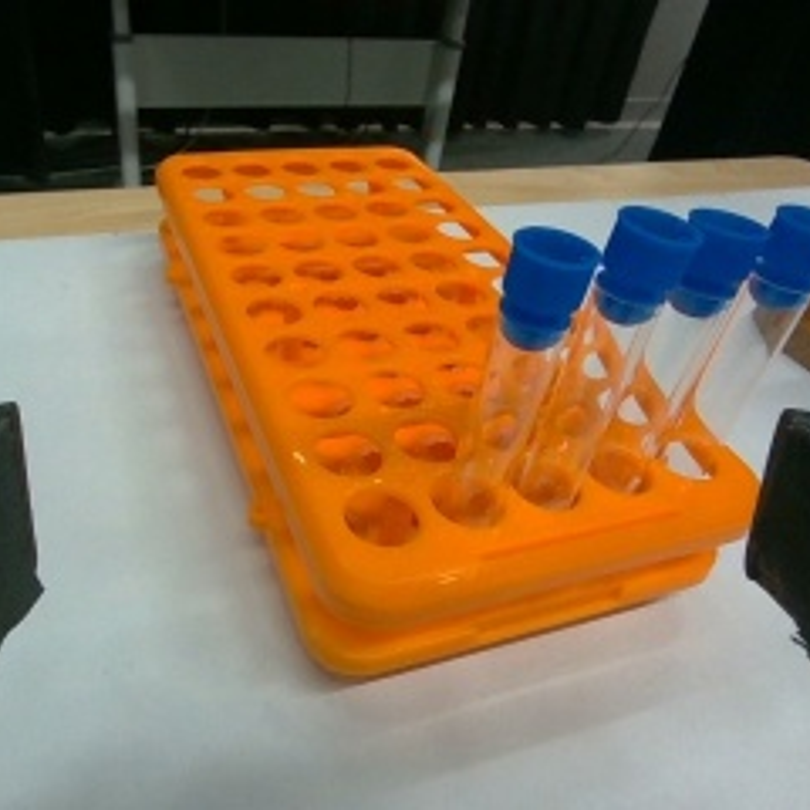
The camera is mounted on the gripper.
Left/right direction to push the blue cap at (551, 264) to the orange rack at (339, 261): left.
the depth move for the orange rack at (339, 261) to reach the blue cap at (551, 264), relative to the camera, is closer
